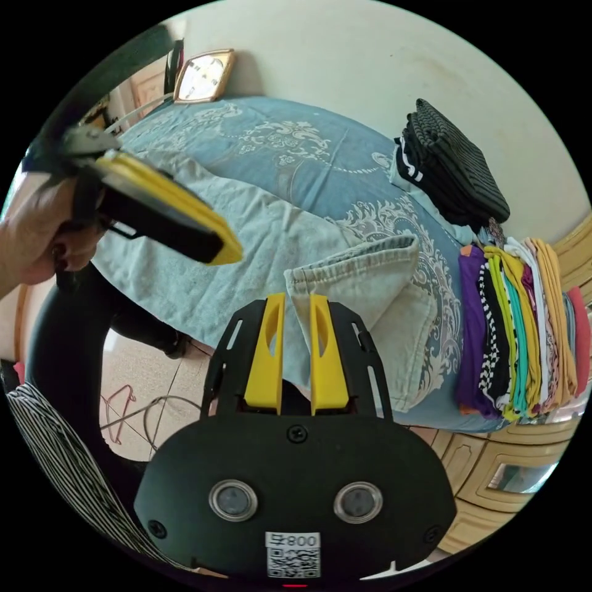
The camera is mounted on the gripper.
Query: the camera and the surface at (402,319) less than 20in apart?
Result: yes
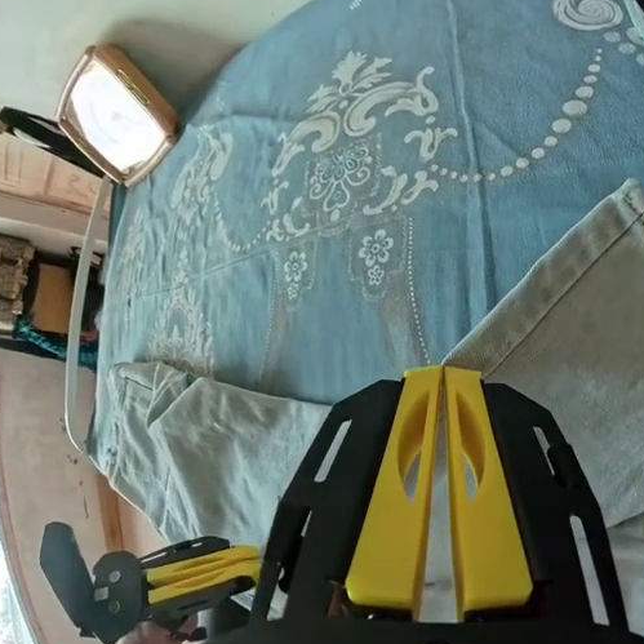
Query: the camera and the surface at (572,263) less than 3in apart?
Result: no
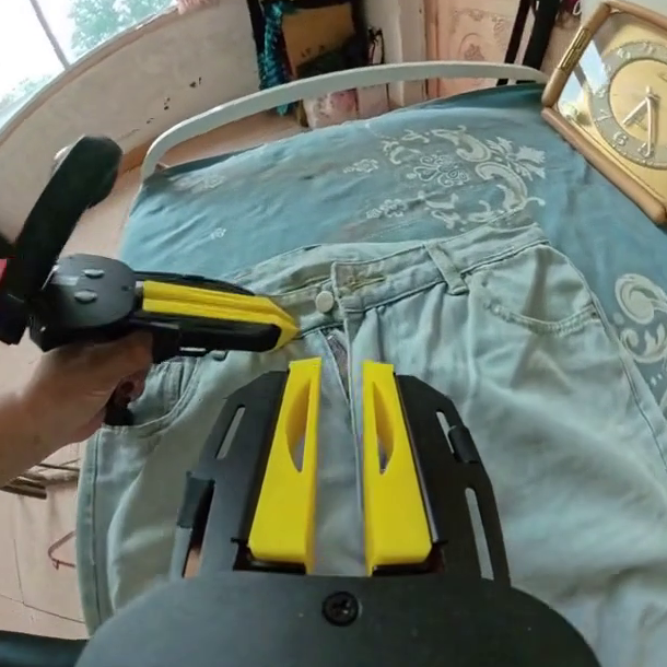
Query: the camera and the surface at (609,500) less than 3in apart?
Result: no
